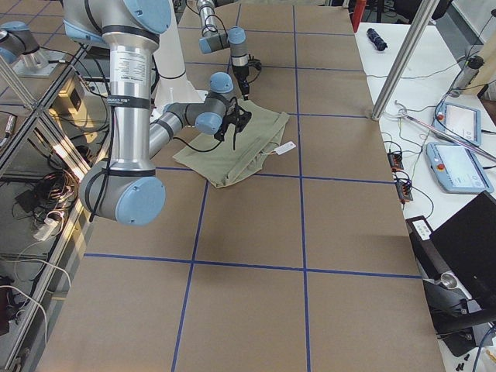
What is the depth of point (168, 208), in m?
1.14
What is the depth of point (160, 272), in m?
1.00
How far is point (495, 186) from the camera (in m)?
1.32
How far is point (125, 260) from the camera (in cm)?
102.3
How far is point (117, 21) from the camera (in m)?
0.57
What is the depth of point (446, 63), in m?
1.90
